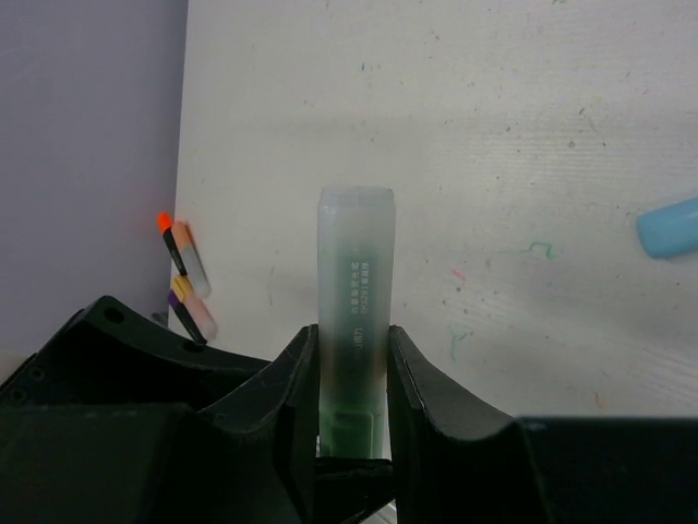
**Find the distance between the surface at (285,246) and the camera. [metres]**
0.445

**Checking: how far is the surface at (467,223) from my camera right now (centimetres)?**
29.7

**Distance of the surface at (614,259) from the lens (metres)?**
0.234

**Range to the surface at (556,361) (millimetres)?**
258

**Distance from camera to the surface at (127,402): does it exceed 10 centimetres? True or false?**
True.

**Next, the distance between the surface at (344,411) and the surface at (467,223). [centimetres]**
19.1

